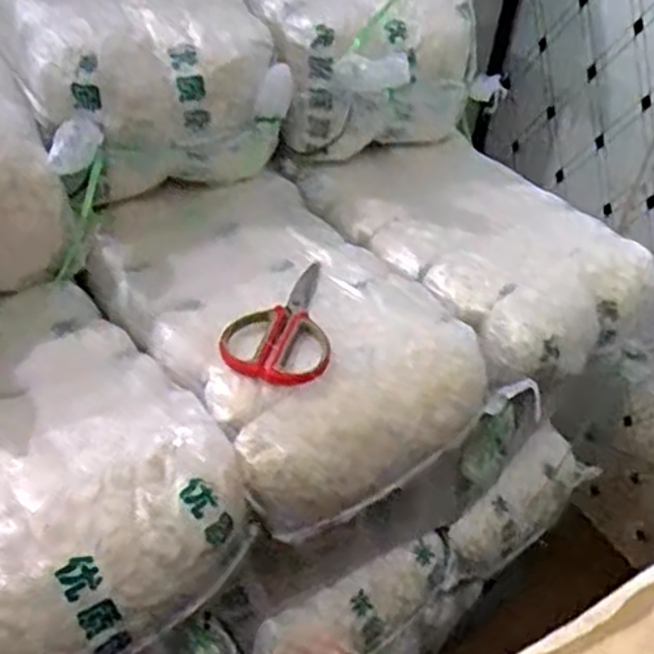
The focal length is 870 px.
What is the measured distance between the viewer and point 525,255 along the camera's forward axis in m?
0.947

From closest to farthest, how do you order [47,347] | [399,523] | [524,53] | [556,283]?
[47,347] → [556,283] → [399,523] → [524,53]

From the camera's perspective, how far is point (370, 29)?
98.3 centimetres

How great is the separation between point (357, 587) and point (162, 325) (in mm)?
425

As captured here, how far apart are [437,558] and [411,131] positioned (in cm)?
53.3

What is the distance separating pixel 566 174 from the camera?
1477 mm

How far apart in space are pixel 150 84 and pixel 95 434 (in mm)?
387

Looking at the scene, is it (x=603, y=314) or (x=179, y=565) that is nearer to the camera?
(x=179, y=565)

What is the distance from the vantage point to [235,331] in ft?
2.537

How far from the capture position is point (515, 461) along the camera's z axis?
1.158m

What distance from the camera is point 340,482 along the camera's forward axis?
2.540 feet

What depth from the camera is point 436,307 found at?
2.783ft

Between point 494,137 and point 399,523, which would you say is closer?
point 399,523

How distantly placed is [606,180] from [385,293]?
2.341ft

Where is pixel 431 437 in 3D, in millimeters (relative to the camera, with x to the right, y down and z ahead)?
(96, 102, 808)

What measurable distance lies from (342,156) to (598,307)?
346 mm

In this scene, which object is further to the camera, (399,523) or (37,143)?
(399,523)

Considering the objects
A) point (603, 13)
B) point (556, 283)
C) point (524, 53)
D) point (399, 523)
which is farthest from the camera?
point (524, 53)

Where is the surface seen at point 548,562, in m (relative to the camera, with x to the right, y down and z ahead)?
(0.392, 0.418, 1.563)

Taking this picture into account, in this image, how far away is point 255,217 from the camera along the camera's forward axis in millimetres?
954

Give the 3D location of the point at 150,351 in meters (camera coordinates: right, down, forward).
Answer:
(-0.161, 0.022, 0.786)

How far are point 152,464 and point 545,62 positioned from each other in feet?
3.470

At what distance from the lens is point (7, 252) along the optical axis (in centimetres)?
84.4
